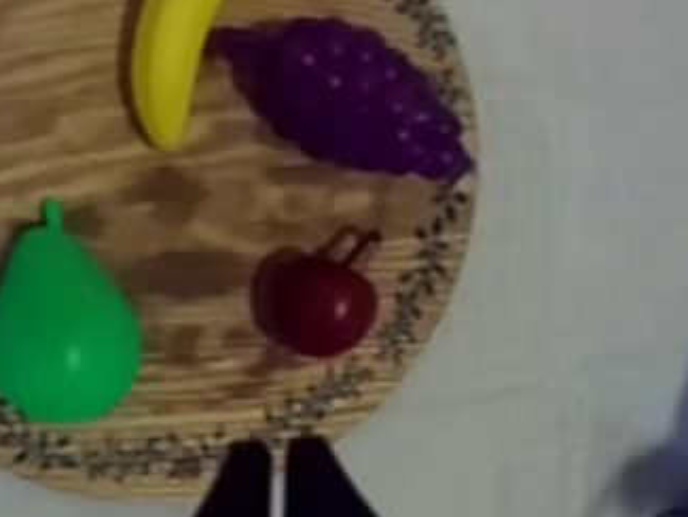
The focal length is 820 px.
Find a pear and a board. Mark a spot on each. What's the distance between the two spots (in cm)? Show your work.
Pear: pixel (60, 327), depth ≈ 33.6 cm
Board: pixel (20, 102), depth ≈ 36.6 cm
Gap in the image plane ≈ 11.0 cm
Depth gap = 36.6 - 33.6 = 3.0 cm
Distance = sqrt(gap in the image plane^2 + depth gap^2) = sqrt(11.0^2 + 3.0^2) = 11.4 cm
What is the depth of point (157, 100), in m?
0.364
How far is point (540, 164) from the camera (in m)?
0.474
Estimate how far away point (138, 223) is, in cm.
39.6
